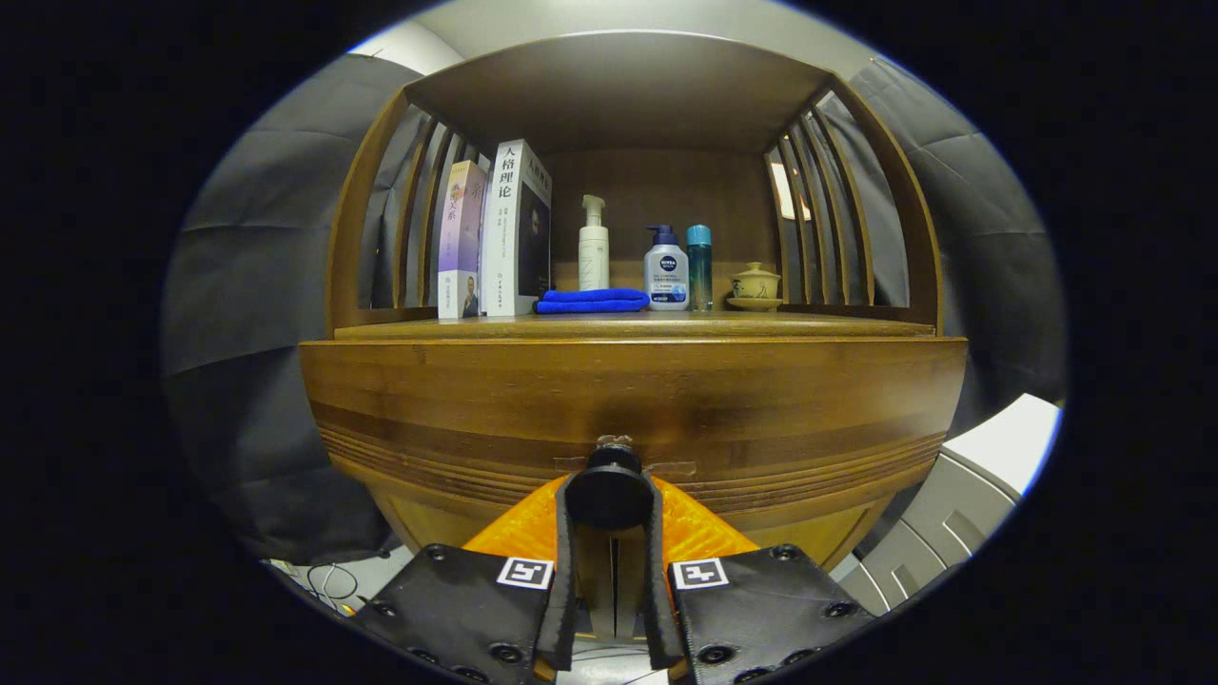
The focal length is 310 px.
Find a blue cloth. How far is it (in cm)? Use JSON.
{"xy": [615, 298], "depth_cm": 37.7}
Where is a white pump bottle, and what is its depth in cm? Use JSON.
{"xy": [594, 234], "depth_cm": 41.5}
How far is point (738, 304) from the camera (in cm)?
44.4
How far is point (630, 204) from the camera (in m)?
0.50
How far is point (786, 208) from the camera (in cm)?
44.7
